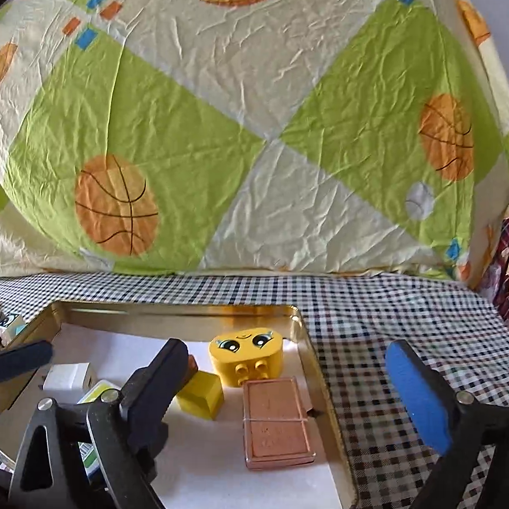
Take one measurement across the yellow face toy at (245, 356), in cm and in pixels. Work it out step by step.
Real size ≈ 5.8 cm
Edge pixels: (212, 364), (283, 349)
Apparent size = √((283 − 212)² + (364 − 349)²) = 73 px
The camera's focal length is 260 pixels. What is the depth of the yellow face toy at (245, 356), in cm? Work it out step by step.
Depth = focal length × real size ÷ apparent size = 260 × 5.8 ÷ 73 = 20.7 cm
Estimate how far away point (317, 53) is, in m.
0.284
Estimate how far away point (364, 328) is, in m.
0.294
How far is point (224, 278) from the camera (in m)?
0.407
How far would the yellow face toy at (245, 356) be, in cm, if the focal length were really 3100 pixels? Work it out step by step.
Depth = focal length × real size ÷ apparent size = 3100 × 5.8 ÷ 73 = 246.3 cm
